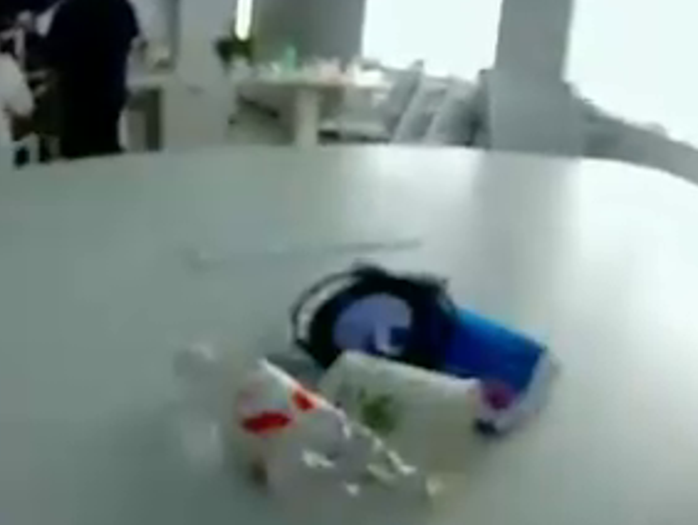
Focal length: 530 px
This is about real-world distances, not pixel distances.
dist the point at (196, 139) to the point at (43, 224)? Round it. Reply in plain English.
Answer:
approx 265cm
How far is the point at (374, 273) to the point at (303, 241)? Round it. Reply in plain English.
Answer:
Straight line: 21cm.
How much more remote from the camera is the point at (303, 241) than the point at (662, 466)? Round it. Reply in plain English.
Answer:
by 32cm
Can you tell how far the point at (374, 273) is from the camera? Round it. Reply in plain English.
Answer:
Its depth is about 44cm.
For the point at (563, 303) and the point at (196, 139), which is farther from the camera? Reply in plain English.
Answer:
That's the point at (196, 139).
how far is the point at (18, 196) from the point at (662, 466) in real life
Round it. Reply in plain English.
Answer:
Close to 92cm.
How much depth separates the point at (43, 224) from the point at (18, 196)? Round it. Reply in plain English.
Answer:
About 11cm.
